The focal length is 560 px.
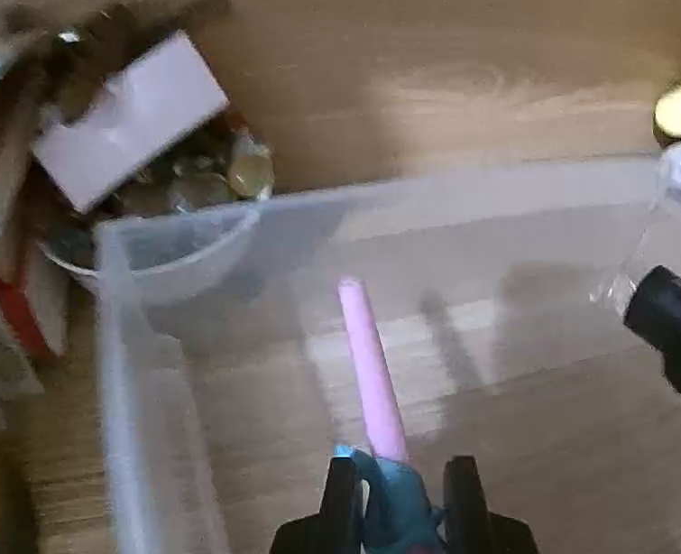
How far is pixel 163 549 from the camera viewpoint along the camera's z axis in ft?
0.398

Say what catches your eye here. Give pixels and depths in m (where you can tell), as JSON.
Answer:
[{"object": "teal collar", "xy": [397, 512], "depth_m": 0.106}, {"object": "clear plastic bin", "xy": [154, 331]}]

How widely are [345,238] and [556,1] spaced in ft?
0.660

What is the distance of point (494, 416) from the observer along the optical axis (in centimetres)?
21.8

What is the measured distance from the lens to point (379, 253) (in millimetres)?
220

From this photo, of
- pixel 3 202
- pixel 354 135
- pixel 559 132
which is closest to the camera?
pixel 3 202

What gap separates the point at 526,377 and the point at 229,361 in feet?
0.427

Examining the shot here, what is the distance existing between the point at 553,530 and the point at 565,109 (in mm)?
267

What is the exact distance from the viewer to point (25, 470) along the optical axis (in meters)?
0.193

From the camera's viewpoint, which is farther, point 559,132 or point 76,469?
point 559,132

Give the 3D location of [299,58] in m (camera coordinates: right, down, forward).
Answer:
(-0.023, -0.112, 0.269)

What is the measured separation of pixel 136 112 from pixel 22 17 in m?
0.095

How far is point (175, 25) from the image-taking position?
0.622 ft

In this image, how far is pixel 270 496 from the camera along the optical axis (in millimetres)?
192

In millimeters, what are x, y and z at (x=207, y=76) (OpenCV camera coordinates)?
(-51, -75, 193)

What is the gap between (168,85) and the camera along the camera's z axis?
19.0 centimetres

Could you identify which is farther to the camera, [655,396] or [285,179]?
[285,179]

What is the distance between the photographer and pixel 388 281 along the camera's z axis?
23.3 centimetres
